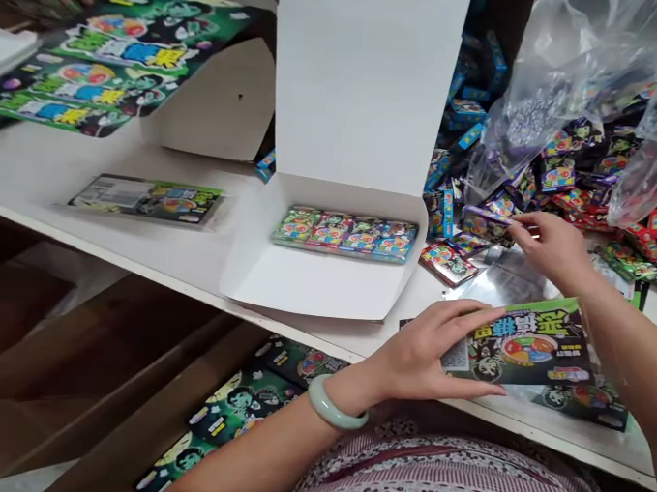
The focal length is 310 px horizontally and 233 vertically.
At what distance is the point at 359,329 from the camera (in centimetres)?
36.1

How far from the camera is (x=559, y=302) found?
19.6 centimetres

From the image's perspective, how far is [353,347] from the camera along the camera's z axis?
35.3 centimetres

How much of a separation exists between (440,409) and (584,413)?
0.610 ft

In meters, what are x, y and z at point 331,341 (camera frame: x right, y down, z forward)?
(0.003, 0.149, 0.363)

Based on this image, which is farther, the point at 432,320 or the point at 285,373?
the point at 285,373

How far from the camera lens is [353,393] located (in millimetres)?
249

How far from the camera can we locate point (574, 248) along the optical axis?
260 millimetres

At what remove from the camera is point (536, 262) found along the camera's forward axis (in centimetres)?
28.5

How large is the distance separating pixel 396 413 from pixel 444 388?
217mm

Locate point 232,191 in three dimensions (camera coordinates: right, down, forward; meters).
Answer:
(-0.132, -0.103, 0.565)

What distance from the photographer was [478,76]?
0.464 metres

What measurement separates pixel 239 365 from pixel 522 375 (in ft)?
2.227

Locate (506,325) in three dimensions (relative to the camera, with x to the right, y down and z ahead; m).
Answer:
(0.144, 0.086, 0.220)

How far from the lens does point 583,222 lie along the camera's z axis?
0.372 m

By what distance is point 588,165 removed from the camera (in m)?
0.386

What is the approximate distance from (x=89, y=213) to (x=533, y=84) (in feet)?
2.136

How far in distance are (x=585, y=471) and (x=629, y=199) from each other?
0.435 m

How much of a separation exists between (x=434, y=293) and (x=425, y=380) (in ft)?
0.586
